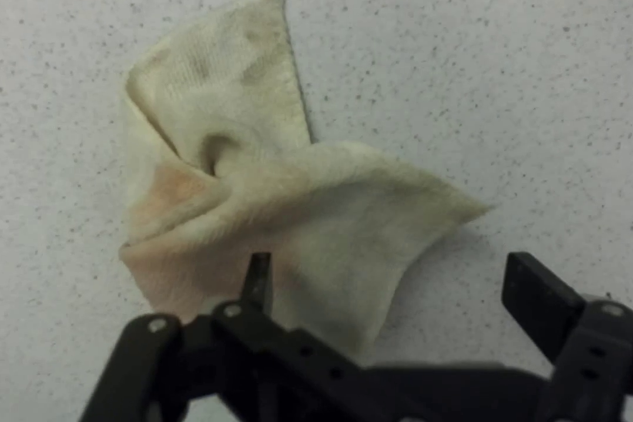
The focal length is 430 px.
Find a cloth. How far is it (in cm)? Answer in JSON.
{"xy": [239, 190], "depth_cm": 17.7}
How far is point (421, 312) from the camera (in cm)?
22.9
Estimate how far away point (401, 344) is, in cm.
23.7
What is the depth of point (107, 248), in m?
0.23
